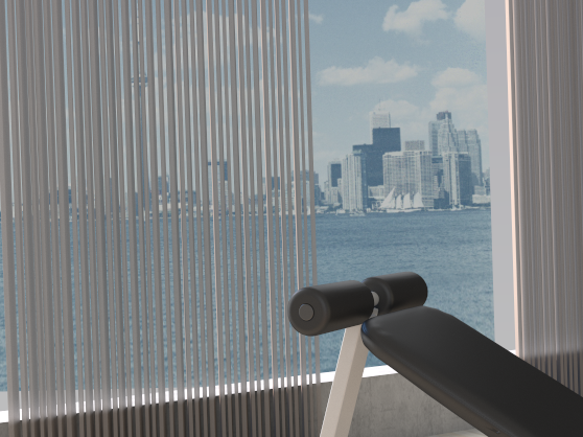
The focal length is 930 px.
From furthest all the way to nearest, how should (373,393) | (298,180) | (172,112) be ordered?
1. (373,393)
2. (298,180)
3. (172,112)

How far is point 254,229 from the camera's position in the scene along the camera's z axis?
319 centimetres

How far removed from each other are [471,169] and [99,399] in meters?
30.4

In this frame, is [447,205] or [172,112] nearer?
[172,112]

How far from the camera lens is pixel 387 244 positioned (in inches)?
1280

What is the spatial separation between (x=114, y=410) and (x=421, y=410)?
1.28 meters

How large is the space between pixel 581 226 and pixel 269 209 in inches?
58.2

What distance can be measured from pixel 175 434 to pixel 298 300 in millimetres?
1701

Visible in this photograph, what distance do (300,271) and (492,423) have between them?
1.89 metres

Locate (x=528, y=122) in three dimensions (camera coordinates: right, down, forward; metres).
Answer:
(0.97, -0.39, 3.84)

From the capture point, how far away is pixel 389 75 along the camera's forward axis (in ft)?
107

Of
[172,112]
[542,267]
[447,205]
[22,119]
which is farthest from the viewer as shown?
[447,205]

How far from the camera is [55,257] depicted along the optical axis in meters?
2.86

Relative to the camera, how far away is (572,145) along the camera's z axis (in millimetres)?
3942

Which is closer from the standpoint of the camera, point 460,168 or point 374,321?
point 374,321

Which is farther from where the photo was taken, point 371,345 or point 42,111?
point 42,111

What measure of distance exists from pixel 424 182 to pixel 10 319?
1191 inches

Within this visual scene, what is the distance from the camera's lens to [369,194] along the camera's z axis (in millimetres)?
32502

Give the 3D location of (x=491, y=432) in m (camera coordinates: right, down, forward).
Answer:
(0.31, 0.33, 1.42)

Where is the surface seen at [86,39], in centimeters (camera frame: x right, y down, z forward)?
(-65, -57, 293)

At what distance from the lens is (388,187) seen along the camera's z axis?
32.5 metres

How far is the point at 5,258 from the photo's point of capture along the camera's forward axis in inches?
110

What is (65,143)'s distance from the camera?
2.92 meters
